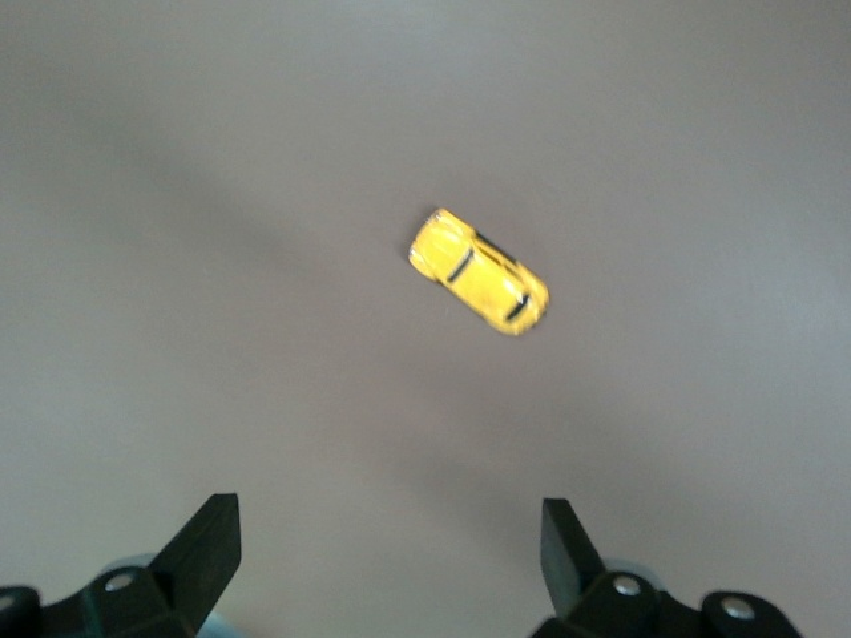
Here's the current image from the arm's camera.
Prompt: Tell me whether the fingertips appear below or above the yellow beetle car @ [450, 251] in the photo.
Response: below

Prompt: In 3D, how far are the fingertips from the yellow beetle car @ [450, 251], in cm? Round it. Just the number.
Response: 22

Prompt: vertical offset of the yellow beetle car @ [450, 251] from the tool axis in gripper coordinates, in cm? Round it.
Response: 8 up

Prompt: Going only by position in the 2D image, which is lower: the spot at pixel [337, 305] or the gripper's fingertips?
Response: the gripper's fingertips

